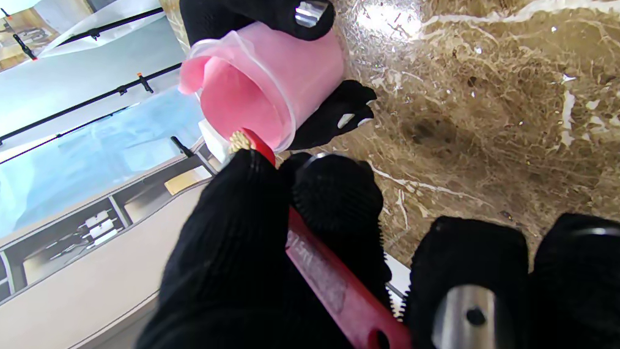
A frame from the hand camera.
**Question:** Which one is less deep in the scene, the surface at (x=361, y=48) or the surface at (x=510, y=92)?
**Answer:** The nearer to the camera, of the surface at (x=361, y=48) and the surface at (x=510, y=92), is the surface at (x=510, y=92).

**Question:** Which one is less deep in the scene, the surface at (x=460, y=176) or the surface at (x=163, y=262)?
**Answer:** The nearer to the camera, of the surface at (x=460, y=176) and the surface at (x=163, y=262), is the surface at (x=460, y=176).

**Question:** Which one is less deep in the scene, the surface at (x=436, y=275) or the surface at (x=425, y=147)?
**Answer:** The nearer to the camera, of the surface at (x=436, y=275) and the surface at (x=425, y=147), is the surface at (x=436, y=275).

**Question:** What's the depth to the surface at (x=381, y=95)? Roughly is fine.
**Answer:** Along the camera's viewing axis, the surface at (x=381, y=95) is 340 mm out.

